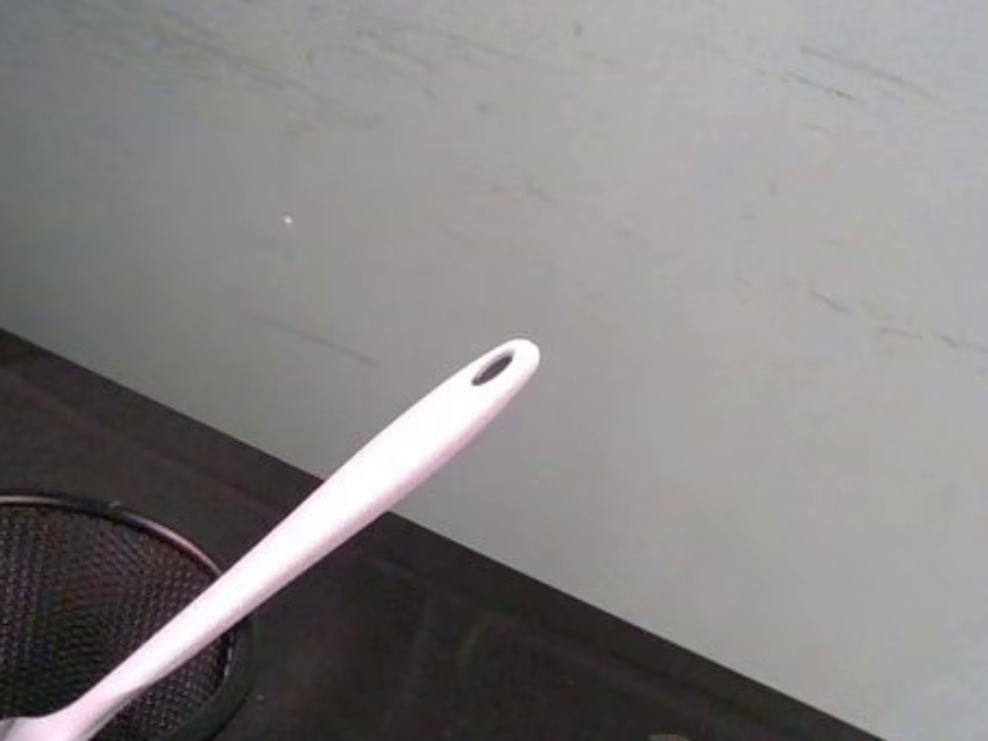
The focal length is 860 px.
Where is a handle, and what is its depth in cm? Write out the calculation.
Position in the image: (413, 447)
Edge pixels: (91, 715), (534, 346)
Apparent size = sqrt((534 - 91)**2 + (715 - 346)**2) = 577 px
Real size ~ 12.7 cm
Distance from the camera = focal length * real size / apparent size = 860 * 12.7 / 577 = 18.9 cm
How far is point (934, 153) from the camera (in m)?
0.576
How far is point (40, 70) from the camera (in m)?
0.758
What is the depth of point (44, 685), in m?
0.227
